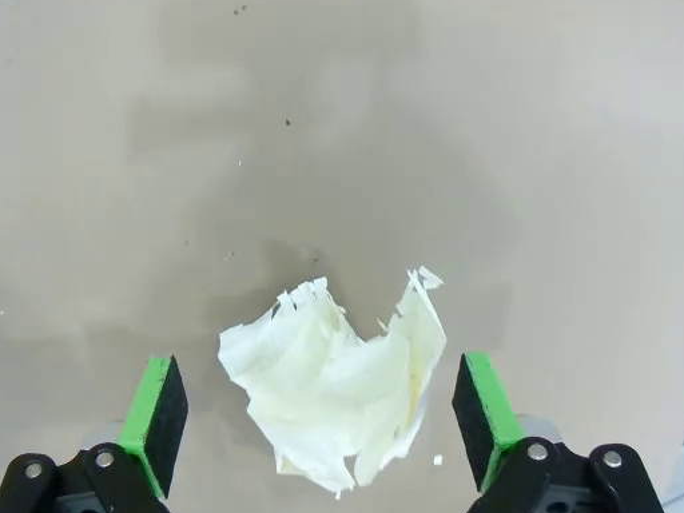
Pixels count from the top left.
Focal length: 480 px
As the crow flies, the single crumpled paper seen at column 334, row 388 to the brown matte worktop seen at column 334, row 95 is 8.8 centimeters.
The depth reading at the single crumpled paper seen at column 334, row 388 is 14.4 centimeters.
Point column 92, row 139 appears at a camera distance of 13.2 centimeters.
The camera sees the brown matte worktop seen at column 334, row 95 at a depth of 14.1 centimeters.
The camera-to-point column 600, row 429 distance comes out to 21.7 centimeters.
